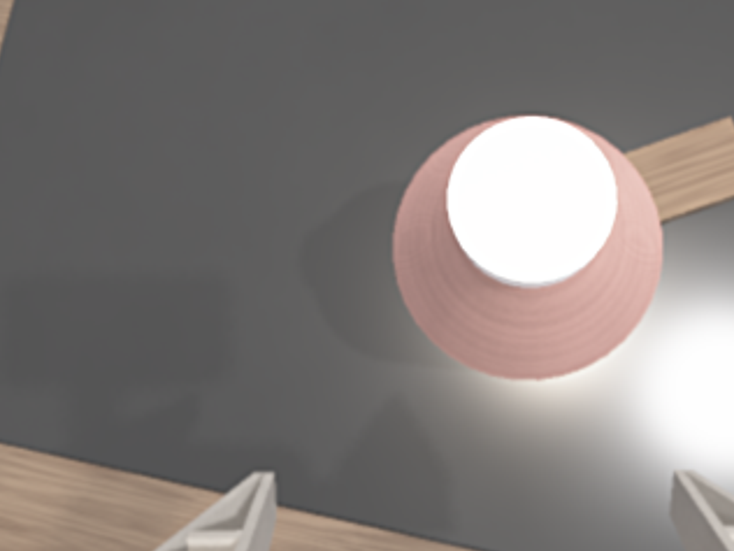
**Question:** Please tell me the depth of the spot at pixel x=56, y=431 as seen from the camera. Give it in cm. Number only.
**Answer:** 36.2

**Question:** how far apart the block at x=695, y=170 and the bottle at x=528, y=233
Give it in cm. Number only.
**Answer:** 19.4

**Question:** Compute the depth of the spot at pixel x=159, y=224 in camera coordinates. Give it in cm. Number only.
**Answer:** 36.5

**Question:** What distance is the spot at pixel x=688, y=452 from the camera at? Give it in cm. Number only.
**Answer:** 31.5

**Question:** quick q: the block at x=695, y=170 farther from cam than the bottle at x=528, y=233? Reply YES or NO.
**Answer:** YES

